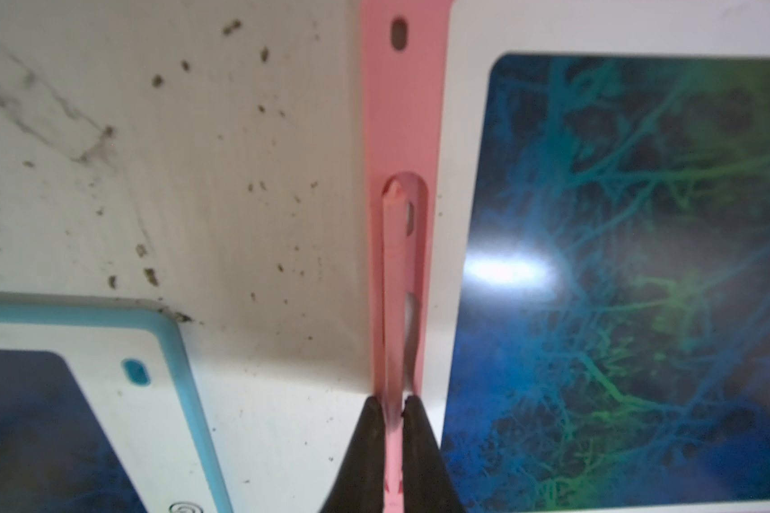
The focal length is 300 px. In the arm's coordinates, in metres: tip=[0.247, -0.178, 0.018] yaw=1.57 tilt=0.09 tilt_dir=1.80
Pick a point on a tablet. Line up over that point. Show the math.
Tablet: pixel (86, 426)
Going straight down, the gripper lands at: (394, 400)
Gap right in the picture: about -0.099 m
Gap up in the picture: about -0.005 m
Picture right, in the arm's axes = (cos(yaw), sin(yaw)) = (cos(1.57), sin(1.57)) = (0.001, 1.000)
Picture up, in the arm's axes = (-sin(yaw), cos(yaw)) = (-1.000, 0.001)
Move = gap right * picture right + gap up * picture up = -0.099 * (0.001, 1.000) + (-0.005) * (-1.000, 0.001) = (0.005, -0.099) m
Target = tip + move = (0.247, -0.178) + (0.005, -0.099) = (0.252, -0.277) m
Distance to move = sqrt(0.005^2 + (-0.099)^2) = 0.099 m
Lined up to begin with (within 0.02 m)? 0.099 >= 0.02, so no
